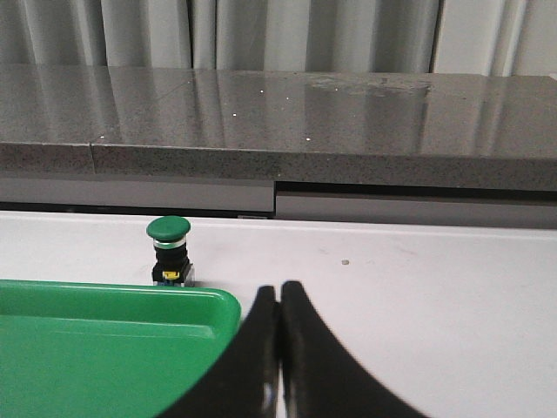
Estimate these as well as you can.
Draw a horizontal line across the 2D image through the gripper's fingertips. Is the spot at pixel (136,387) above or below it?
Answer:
The spot at pixel (136,387) appears below the gripper's fingertips in the 2D image.
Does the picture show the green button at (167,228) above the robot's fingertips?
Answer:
Yes.
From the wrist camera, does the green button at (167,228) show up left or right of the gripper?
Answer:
It's left for the green button at (167,228).
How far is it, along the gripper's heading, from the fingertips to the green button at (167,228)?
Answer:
9.8 in more.
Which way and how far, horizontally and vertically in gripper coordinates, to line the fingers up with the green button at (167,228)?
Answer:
Go 4.0 in left and 3.5 in down.
